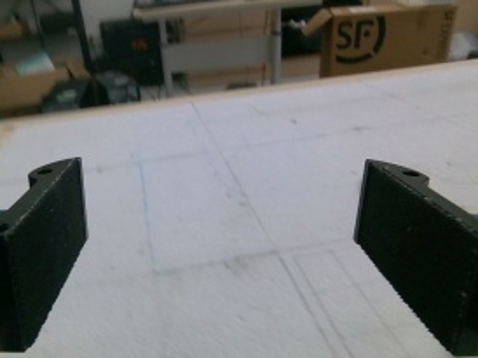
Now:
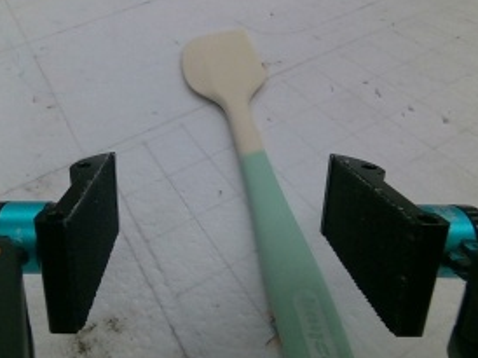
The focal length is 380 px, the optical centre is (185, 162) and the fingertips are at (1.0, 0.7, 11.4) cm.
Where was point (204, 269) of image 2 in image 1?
out of view
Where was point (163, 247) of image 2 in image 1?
[358, 347]
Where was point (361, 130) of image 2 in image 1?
out of view
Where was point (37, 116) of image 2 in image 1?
[231, 209]
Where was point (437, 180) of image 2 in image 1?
out of view
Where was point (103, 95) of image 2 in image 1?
[289, 203]
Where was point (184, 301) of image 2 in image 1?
out of view
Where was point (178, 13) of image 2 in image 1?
[353, 148]
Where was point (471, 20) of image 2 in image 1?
out of view
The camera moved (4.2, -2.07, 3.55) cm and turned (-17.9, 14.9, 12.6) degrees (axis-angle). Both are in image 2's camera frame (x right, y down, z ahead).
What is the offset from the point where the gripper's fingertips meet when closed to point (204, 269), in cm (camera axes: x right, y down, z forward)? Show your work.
Match in image 1: out of view, so can't triangulate
Depth ≈ 12.9 cm
Right of the camera = (x − centre x) × depth ÷ focal length = (204 − 185) × 12.9 ÷ 380 = 0.6 cm
Down from the camera = (y − centre y) × depth ÷ focal length = (269 − 162) × 12.9 ÷ 380 = 3.6 cm
From the fingertips = (right, down, depth) − fingertips = (0.6, 3.6, 12.9) − (1.0, 0.7, 11.4) = (-0.4, 2.9, 1.5) cm
Is that point where the fingertips would close? no
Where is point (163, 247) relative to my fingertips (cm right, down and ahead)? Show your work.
Match in image 1: (358, 347)
Lens distortion: small
Without the rotation = (358, 347) rotated by (17.9, -14.9, -12.6) degrees = (259, 183)
Parallax in x = 259 − 163 = 96 px
Pixels from centre = 259 − 185 = 74 px
Depth = (focal length × move right − pixels from centre × move ahead) ÷ parallax = (380 × 4.2 − 74 × 3.55) ÷ 96 = (1596 − 262.7) ÷ 96 = 1333.3 ÷ 96 = 13.9 cm
Right of the camera = (x − centre x) × depth ÷ focal length = (163 − 185) × 13.9 ÷ 380 = -0.8 cm
Down from the camera = (y − centre y) × depth ÷ focal length = (247 − 162) × 13.9 ÷ 380 = 3.1 cm
From the fingertips = (right, down, depth) − fingertips = (-0.8, 3.1, 13.9) − (1.0, 0.7, 11.4) = (-1.8, 2.4, 2.5) cm
Is that point where the fingertips would close? no
